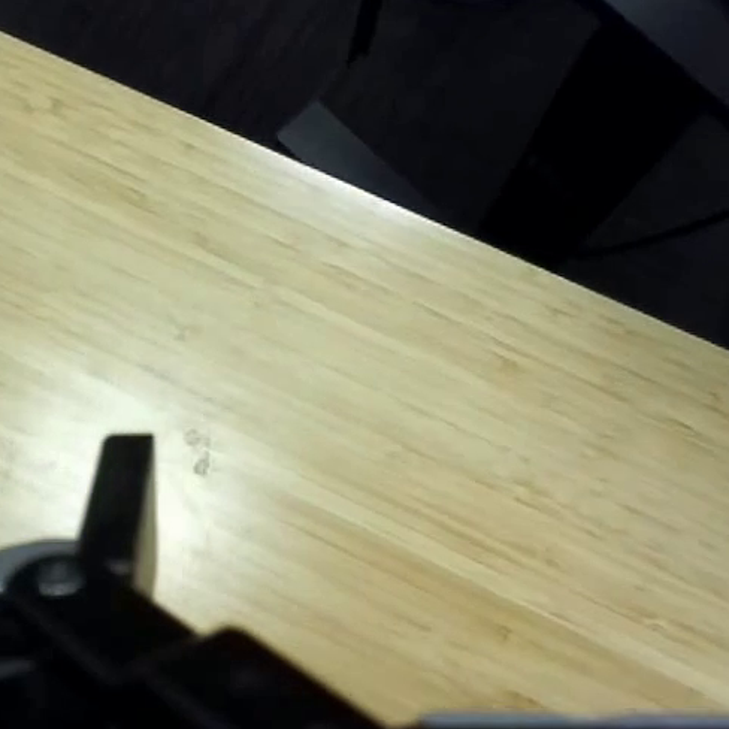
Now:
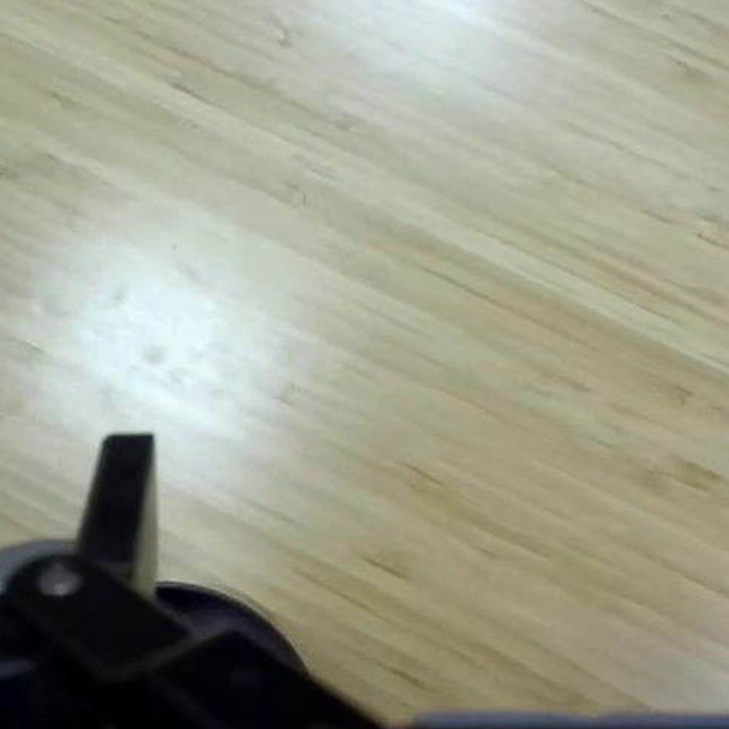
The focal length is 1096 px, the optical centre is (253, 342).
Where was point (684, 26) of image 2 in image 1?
[501, 324]
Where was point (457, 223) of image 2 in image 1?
[320, 487]
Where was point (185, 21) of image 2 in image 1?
[99, 318]
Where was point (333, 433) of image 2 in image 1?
hidden
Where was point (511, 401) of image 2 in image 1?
[364, 638]
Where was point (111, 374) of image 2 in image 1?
hidden
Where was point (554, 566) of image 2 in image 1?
out of view
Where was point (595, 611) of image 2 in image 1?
out of view
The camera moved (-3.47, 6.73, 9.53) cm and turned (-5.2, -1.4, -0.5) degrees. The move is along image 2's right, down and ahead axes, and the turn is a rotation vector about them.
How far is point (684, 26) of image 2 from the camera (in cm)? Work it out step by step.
In image 1: (501, 324)
Lens distortion: small
Corrected for the turn = (501, 324) rotated by (5.2, 1.4, 0.5) degrees = (531, 226)
Parallax in y = 226 − 26 = 200 px
Pixels from centre = 226 − 342 = -116 px
Depth = (focal length × move down − pixels from centre × move ahead) / parallax = (1096 × 6.73 − (-116) × 9.53) / 200 = (7376.08 − (-1105.48)) / 200 = 8481.56 / 200 = 42.4 cm
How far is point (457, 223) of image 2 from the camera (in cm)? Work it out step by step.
In image 1: (320, 487)
Lens distortion: small
Corrected for the turn = (320, 487) rotated by (5.2, 1.4, 0.5) degrees = (345, 388)
Parallax in y = 388 − 223 = 165 px
Pixels from centre = 388 − 342 = 46 px
Depth = (focal length × move down − pixels from centre × move ahead) / parallax = (1096 × 6.73 − 46 × 9.53) / 165 = (7376.08 − 438.38) / 165 = 6937.7 / 165 = 42.0 cm
